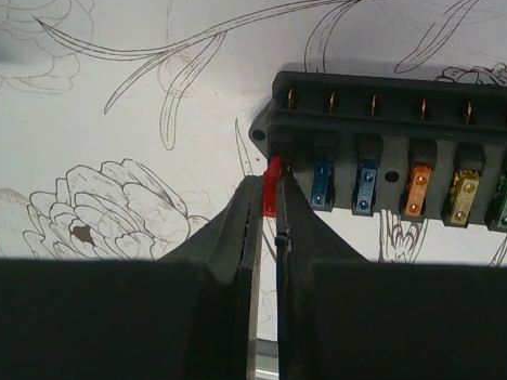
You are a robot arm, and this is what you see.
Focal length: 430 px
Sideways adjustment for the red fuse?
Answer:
Best guess: 0.5 cm to the right.
